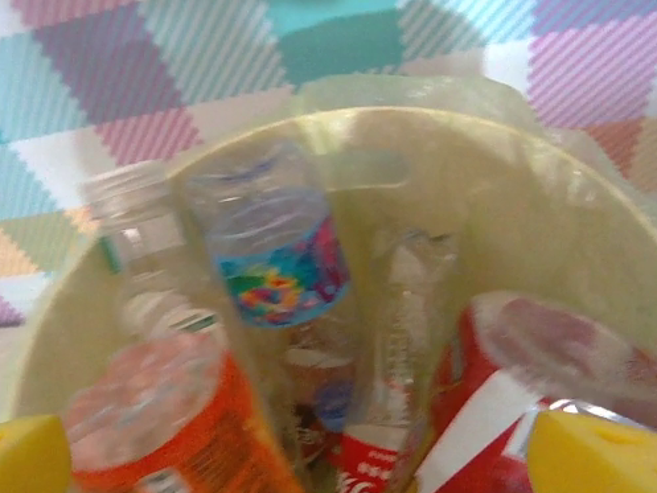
Give me the depth of the spot at pixel x=243, y=23. Give it in mm. A rough figure will do. Digits only.
358
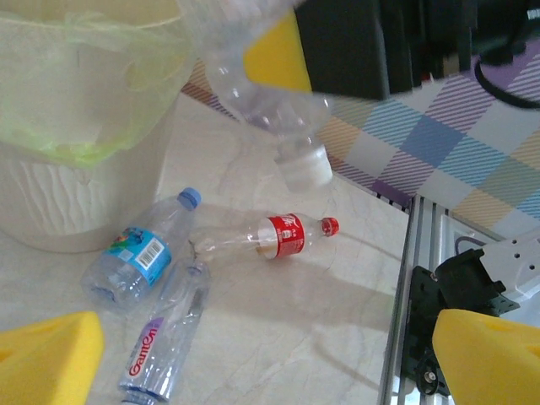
Give me the depth of the spot at pixel x=453, y=16. Give it in mm. A rough figure will do. Digits only.
135
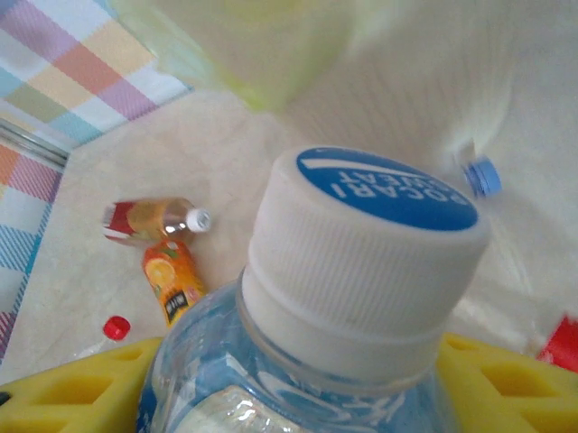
Give me the depth of the spot at pixel x=499, y=315. Give it in mm. A rough figure will do. Digits only.
293
